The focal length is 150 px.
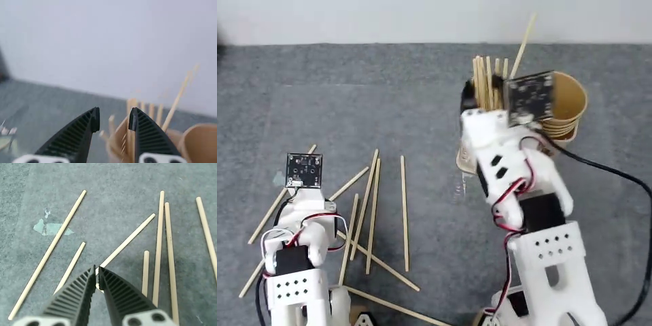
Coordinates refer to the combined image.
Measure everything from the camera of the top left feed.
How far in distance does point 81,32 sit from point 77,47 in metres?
0.051

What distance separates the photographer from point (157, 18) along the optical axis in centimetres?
35.2

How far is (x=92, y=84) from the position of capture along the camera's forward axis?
0.514 m

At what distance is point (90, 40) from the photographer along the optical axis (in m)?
0.426

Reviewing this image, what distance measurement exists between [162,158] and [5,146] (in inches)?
14.99

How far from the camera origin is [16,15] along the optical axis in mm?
433

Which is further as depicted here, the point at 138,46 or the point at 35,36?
the point at 35,36

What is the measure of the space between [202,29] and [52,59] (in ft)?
1.402

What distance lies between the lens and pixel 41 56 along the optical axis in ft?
1.650

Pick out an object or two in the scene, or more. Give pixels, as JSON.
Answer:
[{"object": "standing sticks", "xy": [129, 106]}]

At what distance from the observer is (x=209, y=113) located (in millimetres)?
459

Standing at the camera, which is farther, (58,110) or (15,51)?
(15,51)

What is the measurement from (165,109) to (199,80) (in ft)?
0.406

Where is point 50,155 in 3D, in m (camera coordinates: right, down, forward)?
(-0.029, 0.036, 0.074)

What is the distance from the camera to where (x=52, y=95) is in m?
0.471

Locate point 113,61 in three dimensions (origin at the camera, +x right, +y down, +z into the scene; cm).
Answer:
(0.5, -6.0, 44.7)

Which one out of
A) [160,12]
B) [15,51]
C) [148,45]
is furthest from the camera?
[15,51]

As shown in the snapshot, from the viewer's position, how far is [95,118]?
0.373 ft
